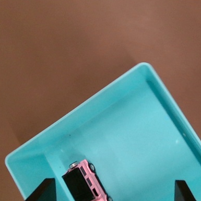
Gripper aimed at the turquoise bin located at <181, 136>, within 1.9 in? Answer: no
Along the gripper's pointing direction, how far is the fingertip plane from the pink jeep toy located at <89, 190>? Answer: Roughly 8.3 in.
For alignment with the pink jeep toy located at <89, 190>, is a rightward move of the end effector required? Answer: no
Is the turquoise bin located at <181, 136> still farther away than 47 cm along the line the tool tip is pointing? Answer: no
